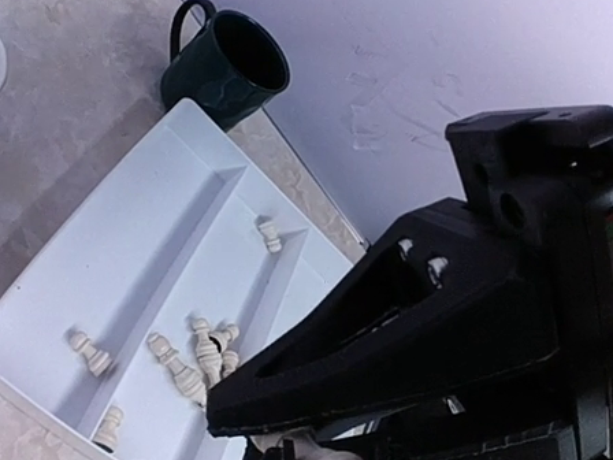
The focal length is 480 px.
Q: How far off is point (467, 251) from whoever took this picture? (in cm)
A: About 9.8 cm
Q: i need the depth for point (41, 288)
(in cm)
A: About 26.4 cm
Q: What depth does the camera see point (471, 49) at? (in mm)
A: About 481 mm
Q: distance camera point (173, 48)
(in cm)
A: About 42.1 cm
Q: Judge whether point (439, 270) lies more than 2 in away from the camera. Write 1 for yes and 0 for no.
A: 1
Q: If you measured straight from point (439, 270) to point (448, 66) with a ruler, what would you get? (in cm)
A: About 46.0 cm
